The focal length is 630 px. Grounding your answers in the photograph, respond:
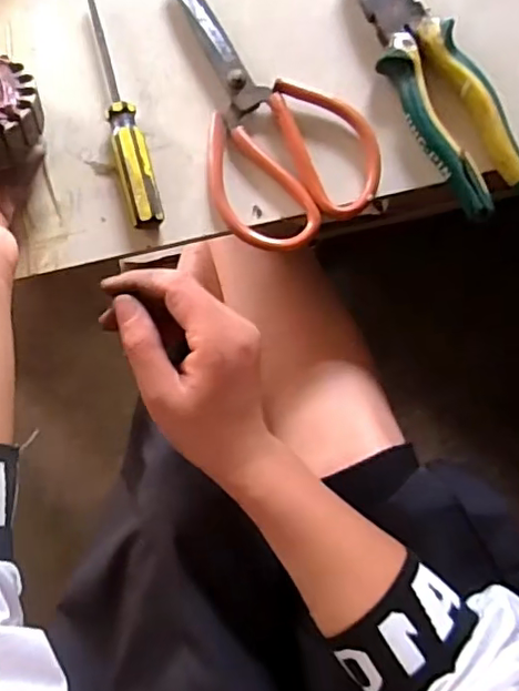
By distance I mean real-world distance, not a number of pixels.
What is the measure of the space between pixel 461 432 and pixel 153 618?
538 mm

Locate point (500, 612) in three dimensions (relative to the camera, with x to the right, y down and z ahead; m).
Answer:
(0.135, 0.151, 0.349)

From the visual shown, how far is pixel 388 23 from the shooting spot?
41.5 cm

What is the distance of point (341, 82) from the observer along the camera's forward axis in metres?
0.431

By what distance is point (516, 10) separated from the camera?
43.7cm

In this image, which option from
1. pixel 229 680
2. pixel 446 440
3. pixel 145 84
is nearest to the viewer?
pixel 229 680

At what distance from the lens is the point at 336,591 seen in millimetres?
362

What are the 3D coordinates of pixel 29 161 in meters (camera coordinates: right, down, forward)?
(-0.148, -0.117, 0.404)

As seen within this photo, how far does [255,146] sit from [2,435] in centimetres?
24.2

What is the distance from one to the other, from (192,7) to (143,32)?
38mm

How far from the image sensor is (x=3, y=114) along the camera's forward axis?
38.6 centimetres

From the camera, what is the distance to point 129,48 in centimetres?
43.7

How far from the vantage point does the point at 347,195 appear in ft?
1.366

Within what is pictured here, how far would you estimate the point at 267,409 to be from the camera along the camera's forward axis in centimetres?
48.4

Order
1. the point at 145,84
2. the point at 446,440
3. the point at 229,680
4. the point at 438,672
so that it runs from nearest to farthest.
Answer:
the point at 438,672
the point at 229,680
the point at 145,84
the point at 446,440

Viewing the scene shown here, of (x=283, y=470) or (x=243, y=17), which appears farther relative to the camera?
(x=243, y=17)

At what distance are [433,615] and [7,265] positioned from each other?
311mm

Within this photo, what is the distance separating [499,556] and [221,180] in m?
0.316

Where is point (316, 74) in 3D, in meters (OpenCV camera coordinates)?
(0.038, -0.181, 0.434)

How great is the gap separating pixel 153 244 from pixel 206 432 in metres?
0.145

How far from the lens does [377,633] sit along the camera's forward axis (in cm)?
35.2

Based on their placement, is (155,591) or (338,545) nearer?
(338,545)
